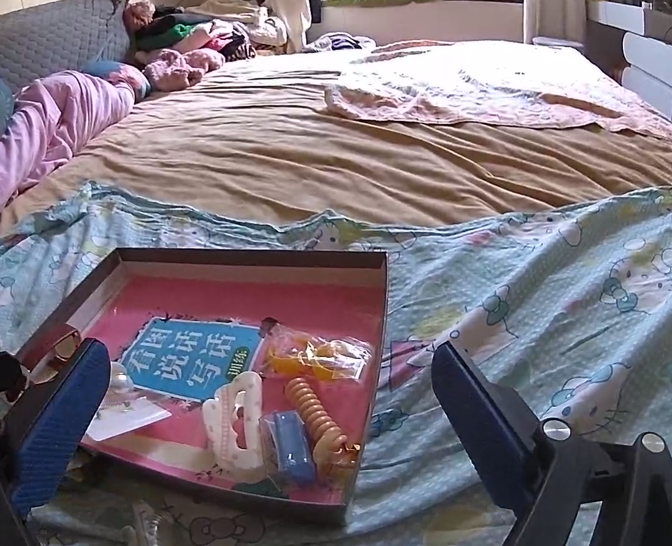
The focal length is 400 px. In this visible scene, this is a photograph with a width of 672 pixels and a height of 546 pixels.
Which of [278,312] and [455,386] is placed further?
[278,312]

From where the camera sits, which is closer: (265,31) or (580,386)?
(580,386)

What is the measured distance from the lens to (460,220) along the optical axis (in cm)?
44.1

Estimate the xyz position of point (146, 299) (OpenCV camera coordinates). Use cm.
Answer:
(-19.6, 3.0, 38.5)

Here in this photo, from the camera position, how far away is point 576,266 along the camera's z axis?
0.339 m

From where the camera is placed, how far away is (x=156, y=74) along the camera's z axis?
1388 mm

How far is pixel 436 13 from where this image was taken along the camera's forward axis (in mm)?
2222

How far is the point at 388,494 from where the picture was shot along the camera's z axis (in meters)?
0.220

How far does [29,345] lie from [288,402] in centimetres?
24.5

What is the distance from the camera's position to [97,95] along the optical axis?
3.143 ft

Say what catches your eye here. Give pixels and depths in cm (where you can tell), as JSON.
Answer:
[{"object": "orange coil tie", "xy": [317, 418]}, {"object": "blue clip", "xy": [291, 448], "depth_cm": 21.5}]

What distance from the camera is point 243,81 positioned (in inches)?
49.68

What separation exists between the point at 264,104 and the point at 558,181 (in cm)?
74.0

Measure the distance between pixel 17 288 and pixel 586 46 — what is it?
9.563 feet

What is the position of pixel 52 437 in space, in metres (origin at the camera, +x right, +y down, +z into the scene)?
(-0.062, 0.040, 0.069)

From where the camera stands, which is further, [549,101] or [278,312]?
[549,101]

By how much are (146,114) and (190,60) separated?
0.620 metres

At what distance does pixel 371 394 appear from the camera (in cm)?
24.0
